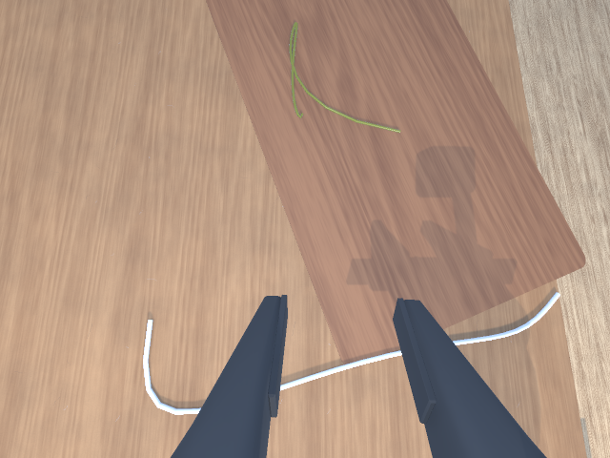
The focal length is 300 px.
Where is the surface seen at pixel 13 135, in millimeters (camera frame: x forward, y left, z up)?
(311, 302, 96)

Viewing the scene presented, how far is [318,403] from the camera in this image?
283 mm

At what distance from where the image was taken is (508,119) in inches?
14.33

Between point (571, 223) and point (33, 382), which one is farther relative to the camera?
point (571, 223)

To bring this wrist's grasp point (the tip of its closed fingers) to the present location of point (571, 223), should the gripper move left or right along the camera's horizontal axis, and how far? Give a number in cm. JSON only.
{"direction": "right", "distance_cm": 89.3}

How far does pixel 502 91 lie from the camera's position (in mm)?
373

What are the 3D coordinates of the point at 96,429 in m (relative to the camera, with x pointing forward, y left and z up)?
(0.263, 0.183, -0.176)

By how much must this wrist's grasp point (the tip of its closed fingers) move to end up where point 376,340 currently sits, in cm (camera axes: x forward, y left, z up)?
(19.6, -5.9, -8.4)

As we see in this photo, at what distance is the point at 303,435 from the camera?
0.276 m

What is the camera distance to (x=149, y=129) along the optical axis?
32.4 cm

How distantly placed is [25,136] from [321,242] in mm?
327

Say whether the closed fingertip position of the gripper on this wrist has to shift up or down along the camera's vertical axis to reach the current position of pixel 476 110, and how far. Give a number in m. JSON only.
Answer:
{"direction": "up", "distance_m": 0.170}

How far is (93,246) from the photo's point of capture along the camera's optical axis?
11.61 inches

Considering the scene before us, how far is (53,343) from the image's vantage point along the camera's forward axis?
0.274 m

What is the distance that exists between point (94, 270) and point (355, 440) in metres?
0.296

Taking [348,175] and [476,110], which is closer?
[348,175]

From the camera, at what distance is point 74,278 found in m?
0.287

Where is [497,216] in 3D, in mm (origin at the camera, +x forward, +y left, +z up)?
(336, -215, 14)

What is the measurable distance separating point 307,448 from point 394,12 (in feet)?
1.644

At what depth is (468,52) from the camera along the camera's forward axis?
379 mm

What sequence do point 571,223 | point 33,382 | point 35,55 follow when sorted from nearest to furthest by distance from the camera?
point 33,382 < point 35,55 < point 571,223

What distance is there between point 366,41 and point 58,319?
448 millimetres

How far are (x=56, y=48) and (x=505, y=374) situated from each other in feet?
1.948

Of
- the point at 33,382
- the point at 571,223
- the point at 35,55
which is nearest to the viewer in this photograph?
the point at 33,382

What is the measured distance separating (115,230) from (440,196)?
345mm

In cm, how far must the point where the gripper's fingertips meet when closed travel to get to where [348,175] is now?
24.7
